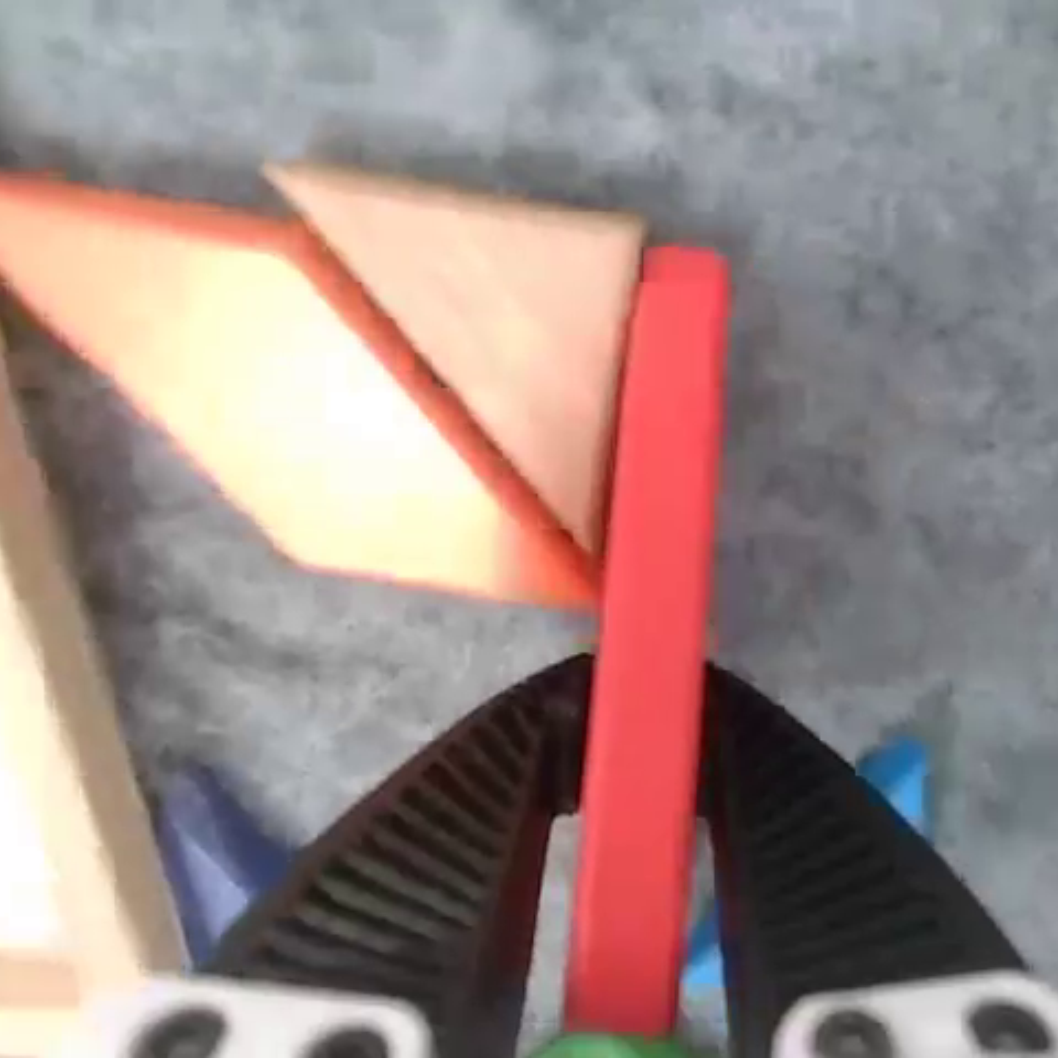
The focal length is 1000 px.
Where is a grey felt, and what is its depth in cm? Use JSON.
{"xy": [1054, 474], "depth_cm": 11.1}
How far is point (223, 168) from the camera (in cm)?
10.1
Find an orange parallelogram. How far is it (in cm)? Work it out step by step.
Pixel: (225, 320)
Opposite edges: (81, 188), (515, 598)
Size in the image = sqrt((515 - 81)**2 + (598 - 188)**2) = 597 px
True size ~ 5.9 cm
Depth = focal length * true size / size in the image = 1000 * 5.9 / 597 = 9.9 cm
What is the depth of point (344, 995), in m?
0.075
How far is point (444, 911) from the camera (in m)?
0.085
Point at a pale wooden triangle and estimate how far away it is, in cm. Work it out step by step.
Pixel: (505, 292)
Opposite edges: (428, 363), (603, 215)
Size in the image = sqrt((603 - 428)**2 + (363 - 215)**2) = 229 px
True size ~ 2.2 cm
Depth = focal length * true size / size in the image = 1000 * 2.2 / 229 = 9.6 cm
